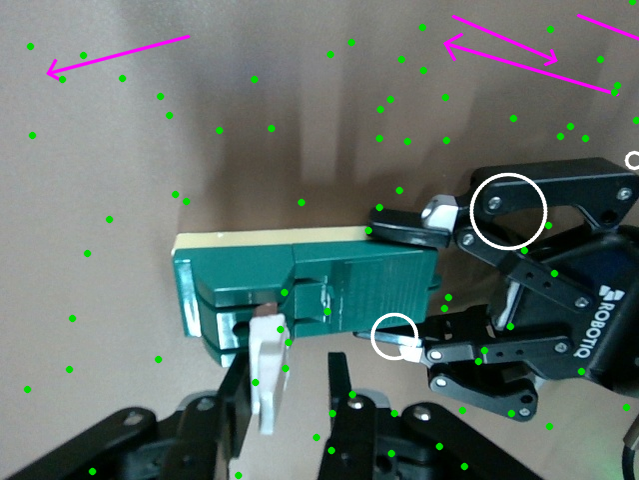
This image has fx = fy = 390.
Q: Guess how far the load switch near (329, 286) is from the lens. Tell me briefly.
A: Looks like 6.9 inches.
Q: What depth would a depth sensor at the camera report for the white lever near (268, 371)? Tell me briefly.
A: Maybe 5.6 inches.
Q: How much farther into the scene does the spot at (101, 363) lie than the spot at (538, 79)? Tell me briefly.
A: About 1.2 inches.
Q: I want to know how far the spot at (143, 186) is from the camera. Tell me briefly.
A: Somewhere near 6.5 inches.
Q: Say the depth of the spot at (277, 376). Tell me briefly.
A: About 5.7 inches from the camera.
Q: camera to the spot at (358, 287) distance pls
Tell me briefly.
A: It's 7.0 inches away.
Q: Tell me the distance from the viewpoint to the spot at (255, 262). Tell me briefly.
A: It's about 6.5 inches away.
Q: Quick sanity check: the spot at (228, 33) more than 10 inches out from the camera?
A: No.
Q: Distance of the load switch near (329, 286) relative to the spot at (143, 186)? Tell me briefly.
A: My estimate is 3.6 inches.
